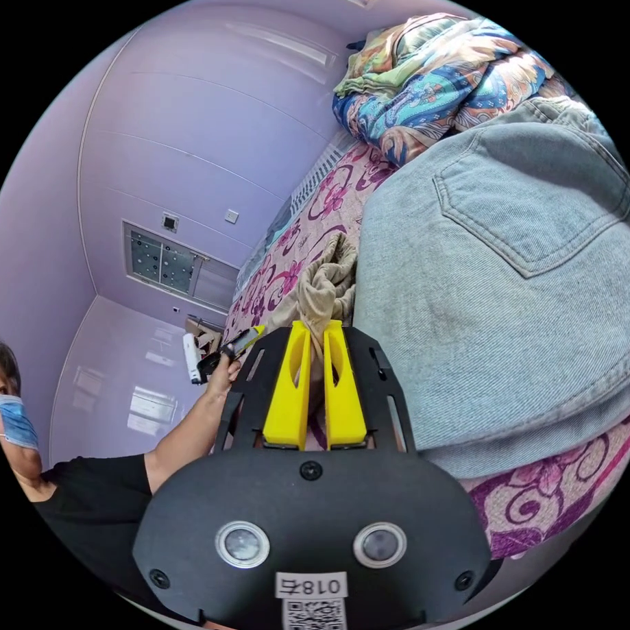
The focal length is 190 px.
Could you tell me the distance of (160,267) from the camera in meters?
1.569

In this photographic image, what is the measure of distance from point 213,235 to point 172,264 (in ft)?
2.088

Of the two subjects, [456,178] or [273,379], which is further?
[456,178]

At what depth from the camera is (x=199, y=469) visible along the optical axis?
0.039m

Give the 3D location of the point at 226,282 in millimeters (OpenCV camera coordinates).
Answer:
(-881, -326, 1802)

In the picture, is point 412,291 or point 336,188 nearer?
point 412,291

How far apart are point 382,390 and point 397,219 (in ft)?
0.499

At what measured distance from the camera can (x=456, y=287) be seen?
0.085 m

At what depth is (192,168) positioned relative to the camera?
0.910 meters

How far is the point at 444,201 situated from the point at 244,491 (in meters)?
0.195

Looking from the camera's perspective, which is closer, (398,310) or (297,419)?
(297,419)

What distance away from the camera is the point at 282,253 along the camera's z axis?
696mm

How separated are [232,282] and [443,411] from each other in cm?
196.6

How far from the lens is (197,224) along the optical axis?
4.126ft

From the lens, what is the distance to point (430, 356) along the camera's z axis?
0.084m

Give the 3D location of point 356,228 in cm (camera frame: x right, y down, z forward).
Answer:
(7.9, -16.4, 34.3)

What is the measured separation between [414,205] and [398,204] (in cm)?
2.3

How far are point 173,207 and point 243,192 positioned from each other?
1.936ft

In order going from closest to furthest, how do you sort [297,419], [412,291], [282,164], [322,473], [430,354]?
1. [322,473]
2. [297,419]
3. [430,354]
4. [412,291]
5. [282,164]

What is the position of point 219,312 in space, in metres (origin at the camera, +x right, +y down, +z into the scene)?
(-1.130, -0.031, 2.118)

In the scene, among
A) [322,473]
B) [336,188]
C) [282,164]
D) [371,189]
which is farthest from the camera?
[282,164]

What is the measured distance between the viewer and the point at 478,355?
65 mm

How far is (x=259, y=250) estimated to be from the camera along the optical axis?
122.7 centimetres
